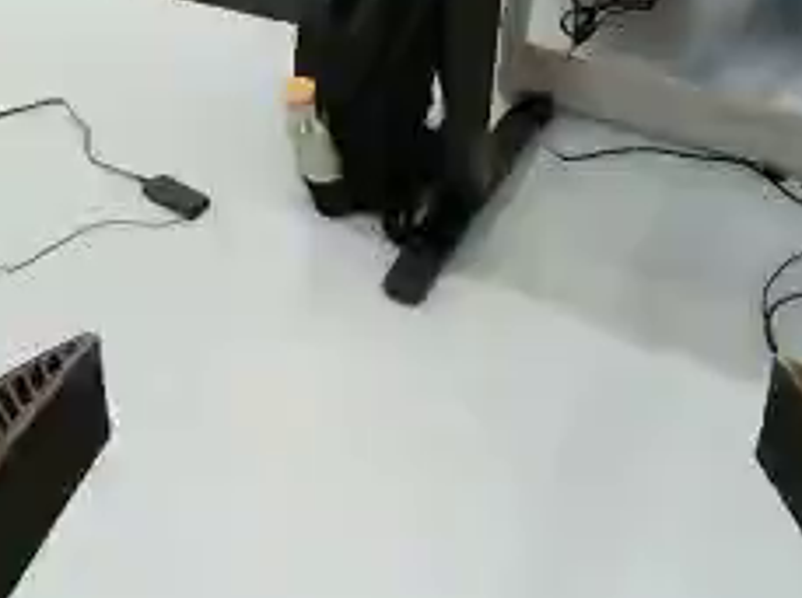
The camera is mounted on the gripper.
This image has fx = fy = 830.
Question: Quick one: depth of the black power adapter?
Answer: 145.6cm

